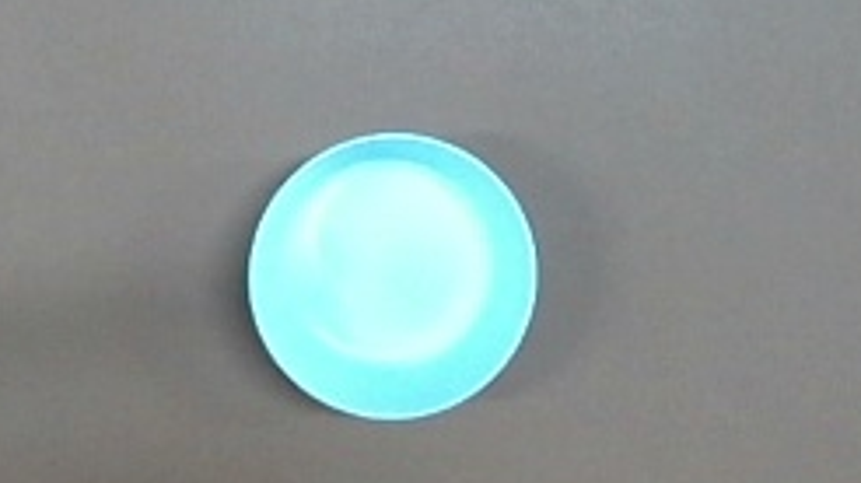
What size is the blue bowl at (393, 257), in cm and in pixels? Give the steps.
Physical size ≈ 12.3 cm
Opposite edges: (392, 134), (392, 418)
Apparent size = 418 − 134 = 284 px
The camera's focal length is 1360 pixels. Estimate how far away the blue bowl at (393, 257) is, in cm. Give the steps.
Distance = focal length × physical size / apparent size = 1360 × 12.3 / 284 = 58.9 cm
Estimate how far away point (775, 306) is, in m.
0.608
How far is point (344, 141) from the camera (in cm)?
59.6
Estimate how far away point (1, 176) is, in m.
0.601
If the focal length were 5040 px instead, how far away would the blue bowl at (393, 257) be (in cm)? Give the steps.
Distance = focal length × physical size / apparent size = 5040 × 12.3 / 284 = 218.3 cm
